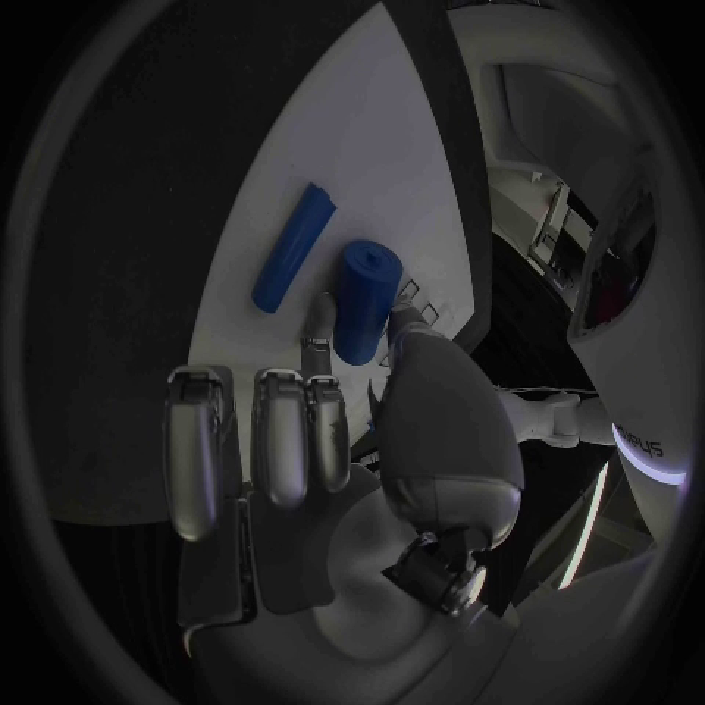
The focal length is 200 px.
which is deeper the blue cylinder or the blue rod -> the blue cylinder
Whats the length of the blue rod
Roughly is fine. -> about 53 millimetres
